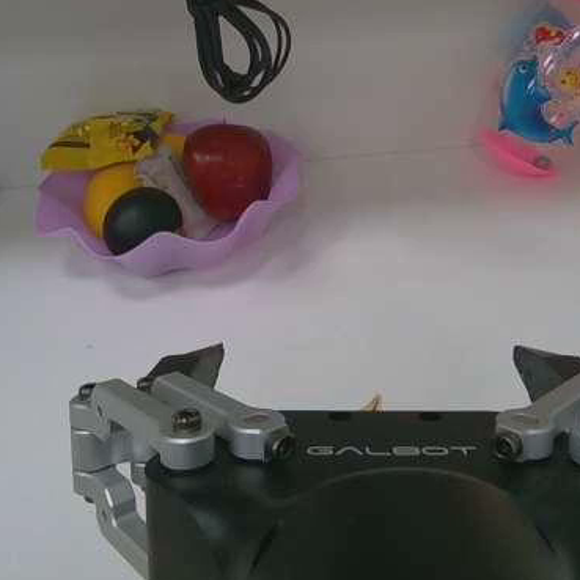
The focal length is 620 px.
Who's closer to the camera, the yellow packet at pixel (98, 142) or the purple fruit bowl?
That's the purple fruit bowl.

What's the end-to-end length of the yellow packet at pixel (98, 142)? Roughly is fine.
It measures roughly 91 mm.

